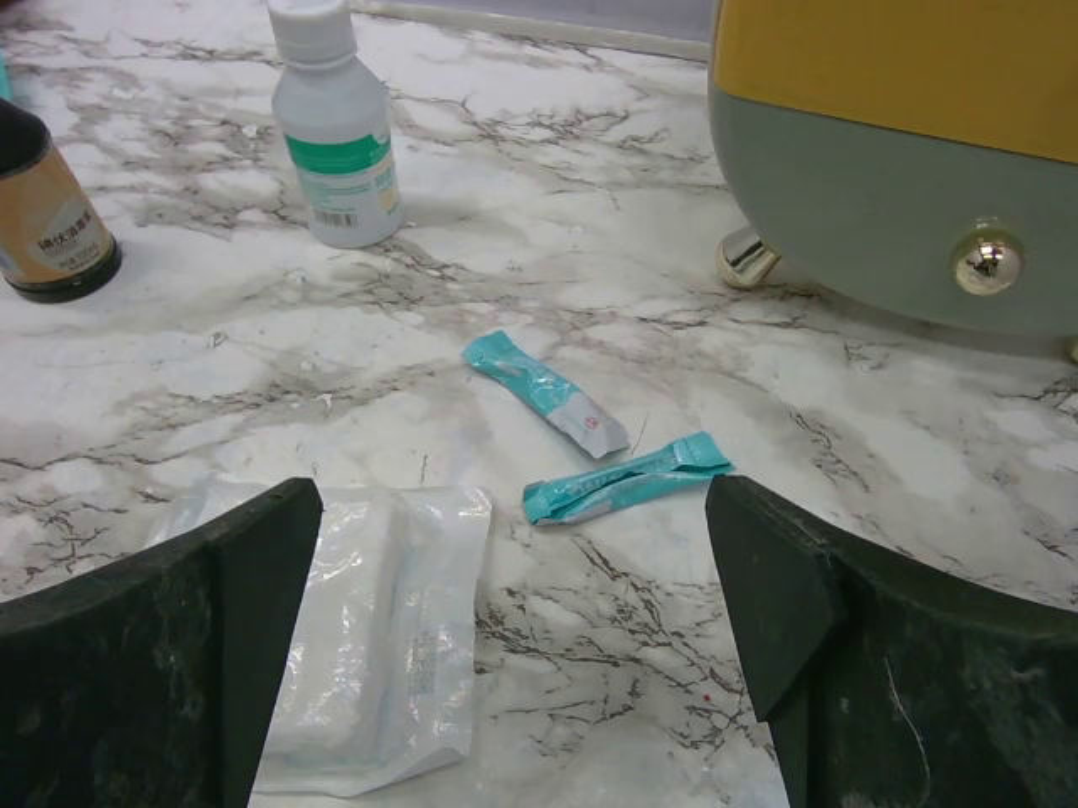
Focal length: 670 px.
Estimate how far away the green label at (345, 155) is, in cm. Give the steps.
Real size ≈ 3.7 cm
Opposite edges: (292, 155), (384, 155)
Apparent size = 384 − 292 = 92 px
Distance from the camera = focal length × real size / apparent size = 670 × 3.7 / 92 = 26.9 cm
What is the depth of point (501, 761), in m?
0.188
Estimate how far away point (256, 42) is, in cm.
41.4
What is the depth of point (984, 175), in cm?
21.6
